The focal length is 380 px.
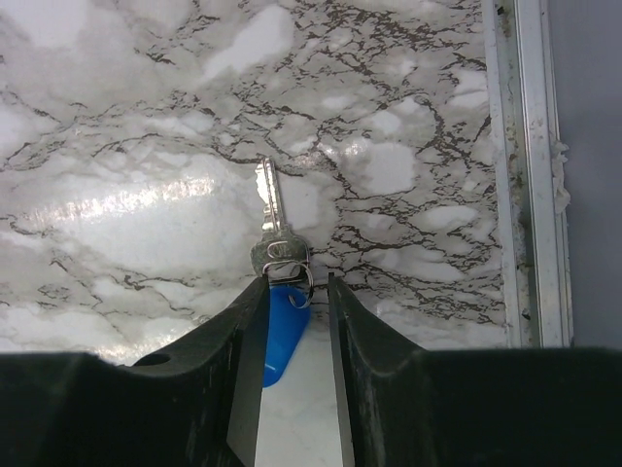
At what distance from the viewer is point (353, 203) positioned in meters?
0.157

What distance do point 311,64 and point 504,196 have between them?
95 mm

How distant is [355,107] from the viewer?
0.498ft

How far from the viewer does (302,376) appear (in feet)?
0.550

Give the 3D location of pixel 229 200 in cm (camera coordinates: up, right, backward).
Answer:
(1.4, -3.5, -15.9)

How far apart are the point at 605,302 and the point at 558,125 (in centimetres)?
7.5

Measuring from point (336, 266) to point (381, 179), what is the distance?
1.58 inches

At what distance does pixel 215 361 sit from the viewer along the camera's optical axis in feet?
0.239

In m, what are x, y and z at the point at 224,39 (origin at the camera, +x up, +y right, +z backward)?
(0.078, -0.035, -0.150)

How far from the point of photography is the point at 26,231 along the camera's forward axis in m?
0.164

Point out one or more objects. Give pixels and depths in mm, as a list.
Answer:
- blue cap [283,336]: 161 mm

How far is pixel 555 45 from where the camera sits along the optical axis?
0.152m

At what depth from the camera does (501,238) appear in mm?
157

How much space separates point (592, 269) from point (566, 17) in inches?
3.97

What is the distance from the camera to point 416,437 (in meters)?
0.037
